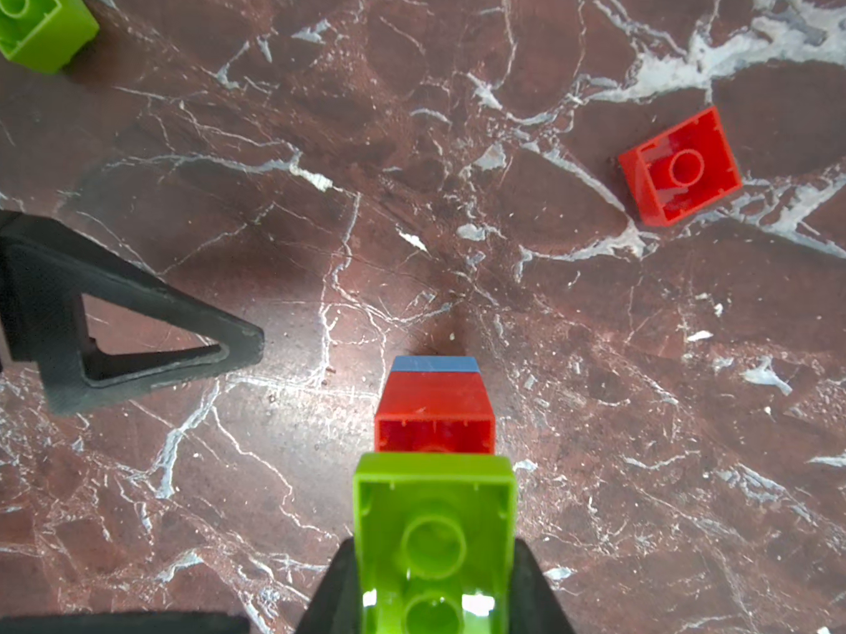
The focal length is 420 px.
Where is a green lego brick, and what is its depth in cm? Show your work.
Position in the image: (434, 504)
Edge pixels: (360, 577), (509, 577)
Size in pixels = 509 − 360 = 149 px
True size ≈ 3.0 cm
Depth = focal length × true size ÷ size in pixels = 420 × 3.0 ÷ 149 = 8.5 cm
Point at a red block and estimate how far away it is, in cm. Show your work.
Position in the image: (684, 175)
Edge pixels: (663, 133), (702, 207)
Size in pixels = √((702 − 663)² + (207 − 133)²) = 84 px
True size ≈ 3.2 cm
Depth = focal length × true size ÷ size in pixels = 420 × 3.2 ÷ 84 = 16.0 cm
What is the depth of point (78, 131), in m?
0.195
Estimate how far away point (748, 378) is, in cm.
20.5
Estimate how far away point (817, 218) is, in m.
0.190
